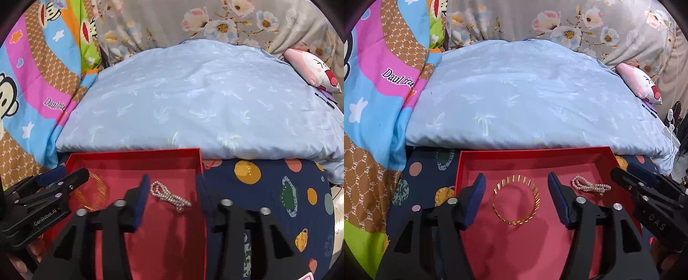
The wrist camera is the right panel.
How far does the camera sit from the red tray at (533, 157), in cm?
17.8 cm.
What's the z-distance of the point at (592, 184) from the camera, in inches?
7.0 in.
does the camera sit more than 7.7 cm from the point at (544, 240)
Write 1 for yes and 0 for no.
1
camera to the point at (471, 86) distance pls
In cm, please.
27.7 cm.
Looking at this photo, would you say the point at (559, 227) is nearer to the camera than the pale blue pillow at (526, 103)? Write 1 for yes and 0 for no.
1
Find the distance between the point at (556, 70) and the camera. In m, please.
0.434 m.
